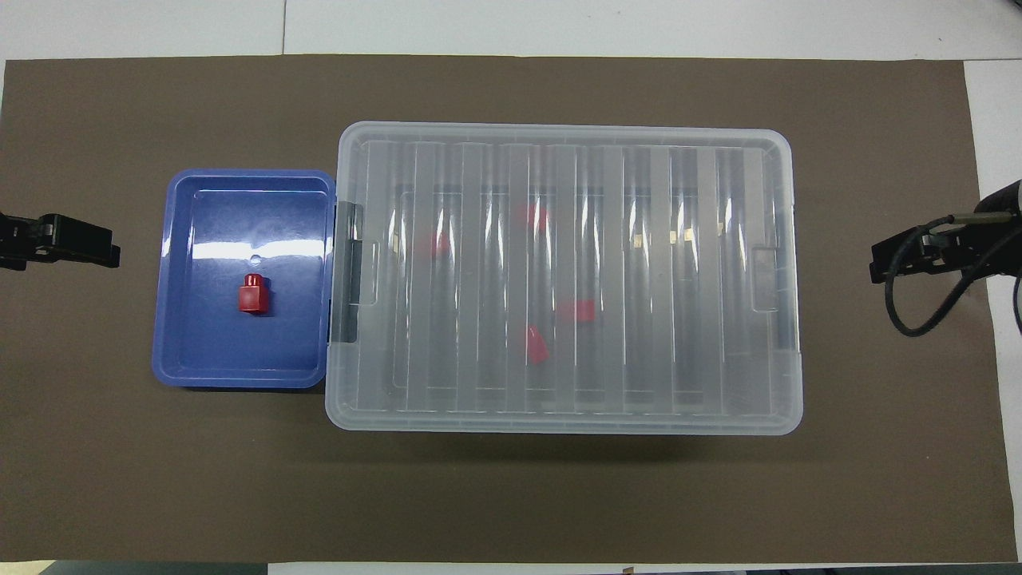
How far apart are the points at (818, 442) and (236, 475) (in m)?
0.880
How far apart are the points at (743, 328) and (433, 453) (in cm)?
47.8
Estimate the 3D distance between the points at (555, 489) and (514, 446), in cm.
8.7
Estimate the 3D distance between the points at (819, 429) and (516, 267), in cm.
54.3
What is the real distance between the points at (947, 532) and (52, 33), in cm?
162.7
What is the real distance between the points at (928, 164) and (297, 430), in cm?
108.4
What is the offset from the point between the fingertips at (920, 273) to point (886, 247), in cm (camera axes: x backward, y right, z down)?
6.0, -7.5, -2.2
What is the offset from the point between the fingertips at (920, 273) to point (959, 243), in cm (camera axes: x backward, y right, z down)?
9.8, -4.1, -2.2
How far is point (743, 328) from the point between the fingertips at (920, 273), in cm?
18.8
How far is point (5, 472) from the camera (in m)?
0.817
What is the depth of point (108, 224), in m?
0.876
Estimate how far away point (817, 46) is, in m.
0.906
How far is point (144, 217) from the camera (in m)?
0.875
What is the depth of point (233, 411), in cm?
83.5
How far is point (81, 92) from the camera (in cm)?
90.6
